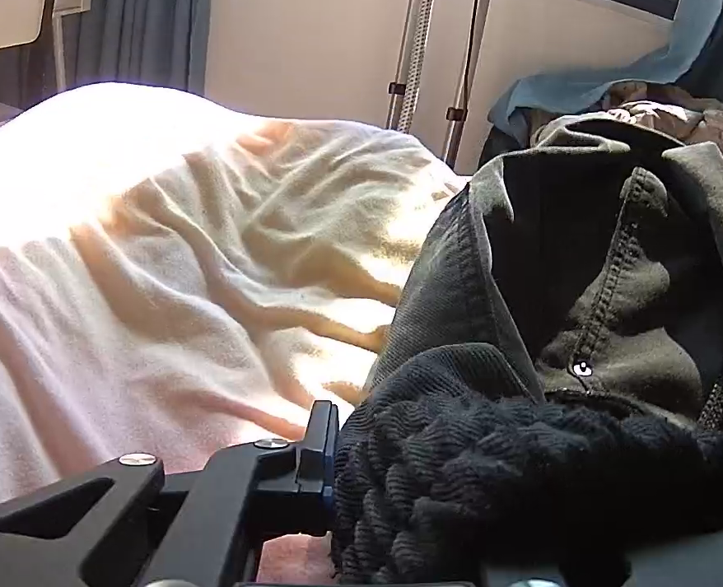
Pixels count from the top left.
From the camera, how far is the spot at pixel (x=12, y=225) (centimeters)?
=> About 28.6 cm
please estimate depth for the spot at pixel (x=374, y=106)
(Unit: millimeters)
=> About 1591 mm
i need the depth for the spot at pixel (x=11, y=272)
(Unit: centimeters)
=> About 25.2 cm
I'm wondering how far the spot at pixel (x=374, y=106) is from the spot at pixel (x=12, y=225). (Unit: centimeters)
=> About 140.1 cm
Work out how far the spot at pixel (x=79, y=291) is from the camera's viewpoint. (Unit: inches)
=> About 10.9 in
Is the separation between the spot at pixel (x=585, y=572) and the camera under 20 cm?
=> Yes
